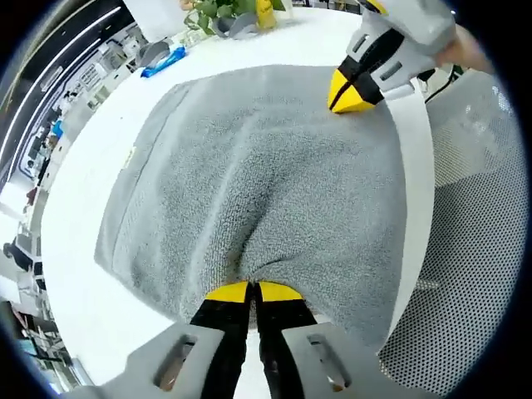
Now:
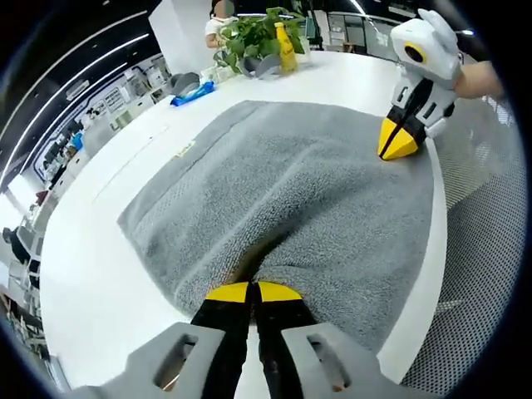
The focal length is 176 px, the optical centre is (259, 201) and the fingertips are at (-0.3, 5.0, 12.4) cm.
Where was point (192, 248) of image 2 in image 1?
[170, 263]
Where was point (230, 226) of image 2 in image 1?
[198, 229]
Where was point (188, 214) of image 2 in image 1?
[154, 229]
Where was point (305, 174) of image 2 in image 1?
[258, 155]
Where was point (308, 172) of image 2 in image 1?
[261, 152]
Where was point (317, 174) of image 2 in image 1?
[270, 151]
